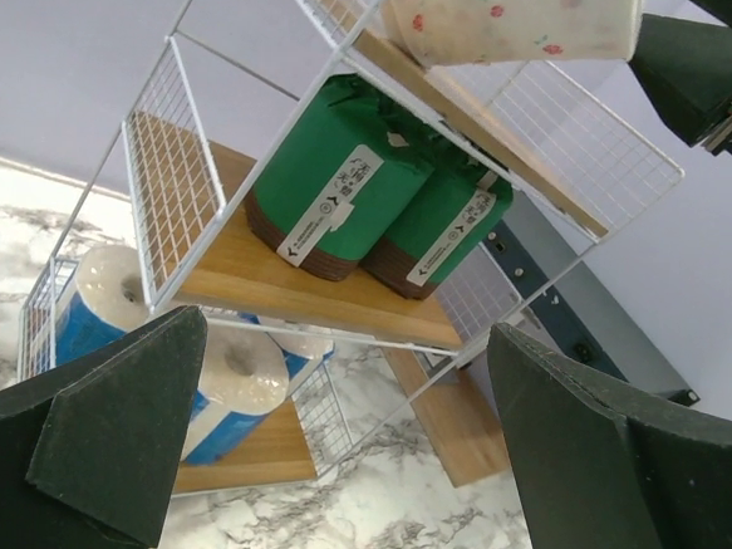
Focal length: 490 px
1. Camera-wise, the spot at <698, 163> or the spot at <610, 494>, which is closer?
spot at <610, 494>
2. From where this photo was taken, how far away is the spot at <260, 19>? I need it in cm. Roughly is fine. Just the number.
60
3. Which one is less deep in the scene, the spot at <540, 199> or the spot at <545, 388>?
spot at <545, 388>
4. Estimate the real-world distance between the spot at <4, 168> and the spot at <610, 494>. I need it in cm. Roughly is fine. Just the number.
71
